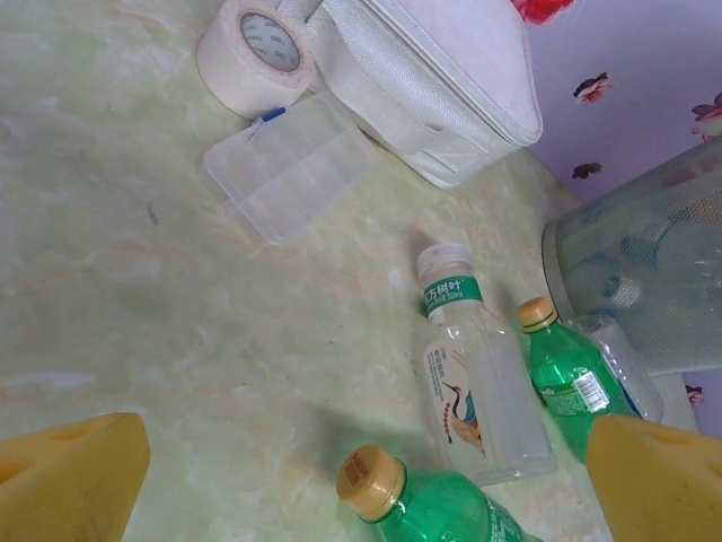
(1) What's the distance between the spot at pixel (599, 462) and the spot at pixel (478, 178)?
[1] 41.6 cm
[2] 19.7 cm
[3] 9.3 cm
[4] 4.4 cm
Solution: [1] 41.6 cm
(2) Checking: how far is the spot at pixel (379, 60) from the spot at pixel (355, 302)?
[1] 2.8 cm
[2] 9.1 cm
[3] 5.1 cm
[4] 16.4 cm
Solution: [4] 16.4 cm
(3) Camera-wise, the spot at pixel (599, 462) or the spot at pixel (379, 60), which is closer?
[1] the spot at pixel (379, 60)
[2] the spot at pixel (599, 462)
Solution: [2] the spot at pixel (599, 462)
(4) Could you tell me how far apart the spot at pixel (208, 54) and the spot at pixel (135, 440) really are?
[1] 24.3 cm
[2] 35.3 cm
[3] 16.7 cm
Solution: [1] 24.3 cm
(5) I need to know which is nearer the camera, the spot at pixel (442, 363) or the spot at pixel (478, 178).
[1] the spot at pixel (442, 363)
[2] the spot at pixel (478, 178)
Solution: [1] the spot at pixel (442, 363)
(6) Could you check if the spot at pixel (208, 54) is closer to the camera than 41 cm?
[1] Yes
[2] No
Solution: [1] Yes
